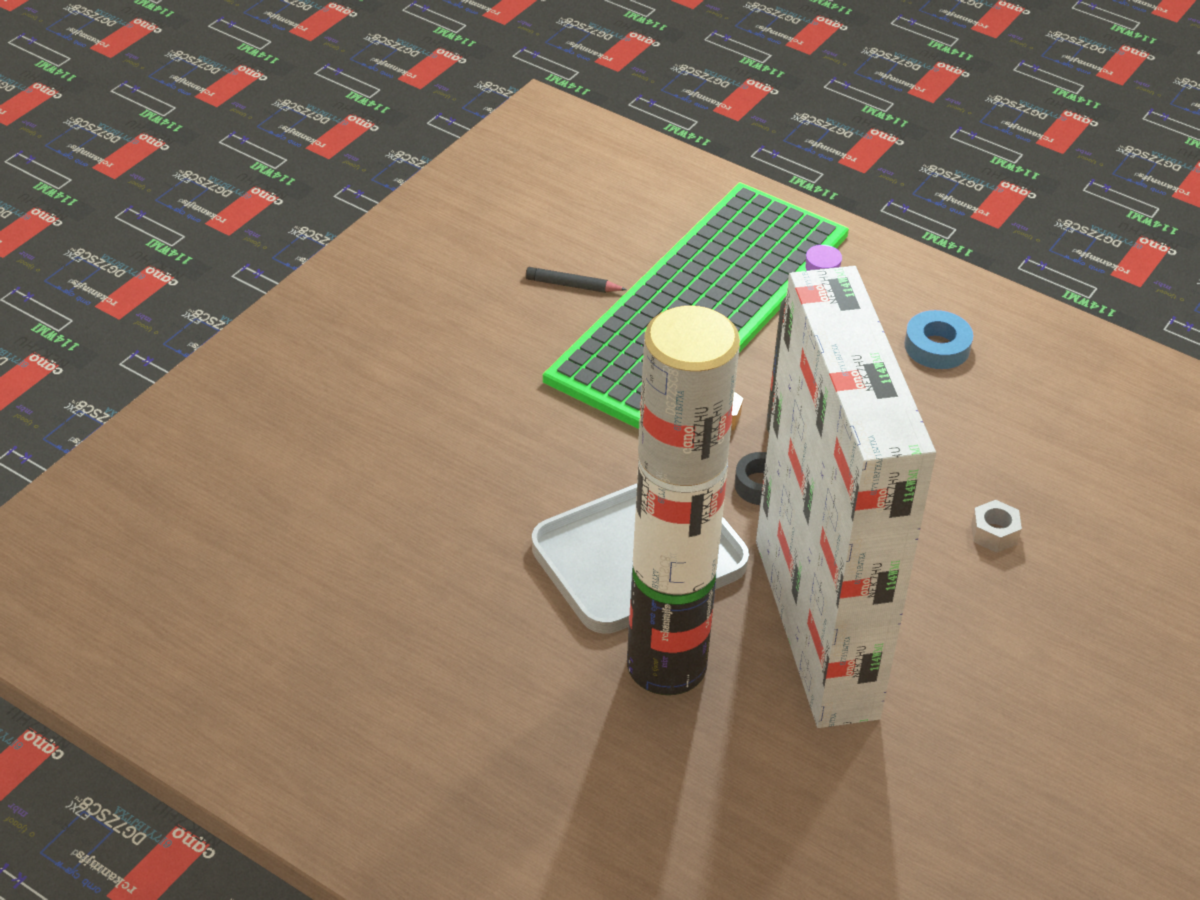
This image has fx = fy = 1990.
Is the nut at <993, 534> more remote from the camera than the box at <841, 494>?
yes
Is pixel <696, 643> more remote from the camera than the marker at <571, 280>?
no
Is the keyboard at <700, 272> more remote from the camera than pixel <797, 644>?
yes
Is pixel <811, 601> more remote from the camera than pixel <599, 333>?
no
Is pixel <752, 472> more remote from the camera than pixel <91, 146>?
no
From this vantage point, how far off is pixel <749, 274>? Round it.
196 cm
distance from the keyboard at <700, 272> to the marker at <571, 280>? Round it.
13 cm
